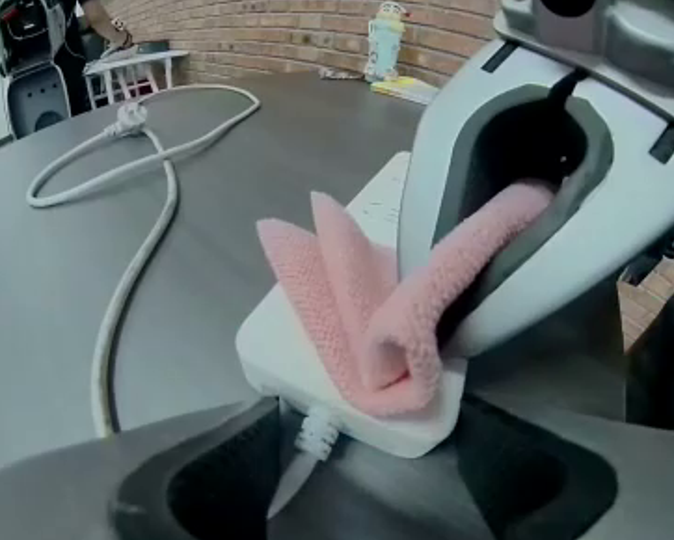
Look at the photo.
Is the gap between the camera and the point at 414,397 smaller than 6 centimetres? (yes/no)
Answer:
no
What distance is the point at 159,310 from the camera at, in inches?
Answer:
Roughly 5.4 inches.
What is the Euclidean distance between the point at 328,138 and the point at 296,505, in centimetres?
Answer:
Straight line: 34.8 centimetres.
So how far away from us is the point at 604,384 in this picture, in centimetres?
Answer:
About 11.3 centimetres from the camera.
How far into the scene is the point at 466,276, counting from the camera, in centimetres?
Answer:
Its depth is about 8.5 centimetres.
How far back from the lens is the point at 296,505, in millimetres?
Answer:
The depth is 83 millimetres.
